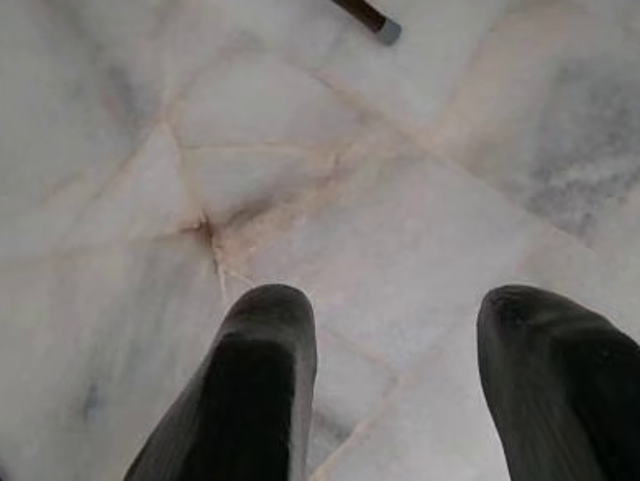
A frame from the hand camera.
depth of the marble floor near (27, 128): 75.5 cm.
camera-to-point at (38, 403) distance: 66.2 cm.
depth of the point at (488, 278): 69.4 cm.
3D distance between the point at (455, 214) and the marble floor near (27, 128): 49.3 cm.
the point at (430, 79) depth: 76.3 cm.
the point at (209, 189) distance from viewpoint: 72.5 cm.
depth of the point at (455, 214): 71.4 cm.
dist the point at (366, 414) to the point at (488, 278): 19.0 cm.
